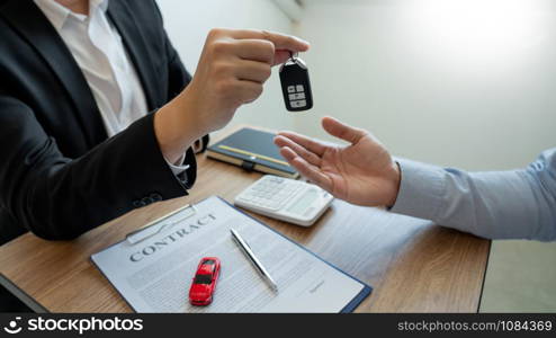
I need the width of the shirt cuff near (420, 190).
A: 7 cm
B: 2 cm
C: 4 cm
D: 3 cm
A
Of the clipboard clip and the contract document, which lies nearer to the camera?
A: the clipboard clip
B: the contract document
B
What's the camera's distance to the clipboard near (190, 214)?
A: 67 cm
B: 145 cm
A
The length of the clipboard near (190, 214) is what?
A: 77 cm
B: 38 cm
B
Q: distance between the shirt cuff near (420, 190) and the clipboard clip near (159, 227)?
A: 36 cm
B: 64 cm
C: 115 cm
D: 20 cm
A
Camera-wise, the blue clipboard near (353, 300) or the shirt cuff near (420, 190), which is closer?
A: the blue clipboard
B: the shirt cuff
A
